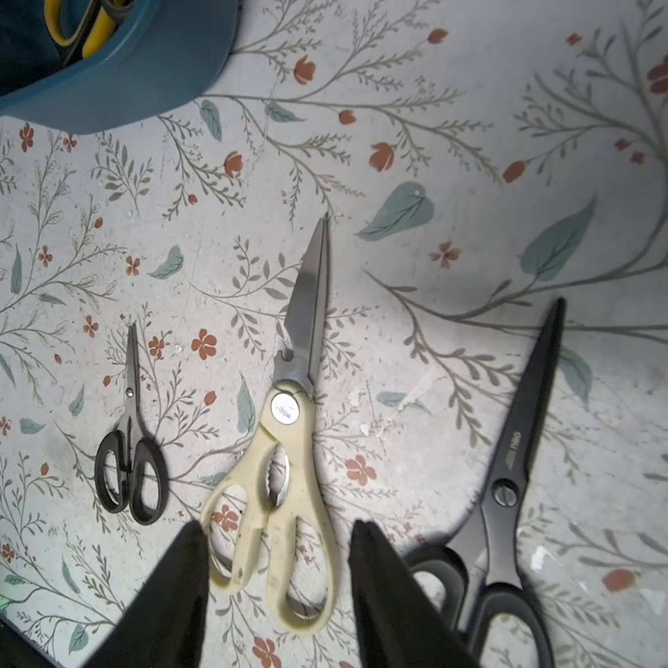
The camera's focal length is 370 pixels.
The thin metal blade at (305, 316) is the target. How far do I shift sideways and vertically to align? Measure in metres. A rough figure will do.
Right: 0.01 m; up: 0.01 m
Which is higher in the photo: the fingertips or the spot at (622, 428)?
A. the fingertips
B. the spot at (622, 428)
B.
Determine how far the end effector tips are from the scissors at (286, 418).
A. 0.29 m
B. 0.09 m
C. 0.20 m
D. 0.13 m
B.
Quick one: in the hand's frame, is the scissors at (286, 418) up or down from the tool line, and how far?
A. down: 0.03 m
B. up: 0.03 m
A.
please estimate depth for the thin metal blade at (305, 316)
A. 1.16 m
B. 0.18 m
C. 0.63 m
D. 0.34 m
B.
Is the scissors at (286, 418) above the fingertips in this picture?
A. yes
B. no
A.
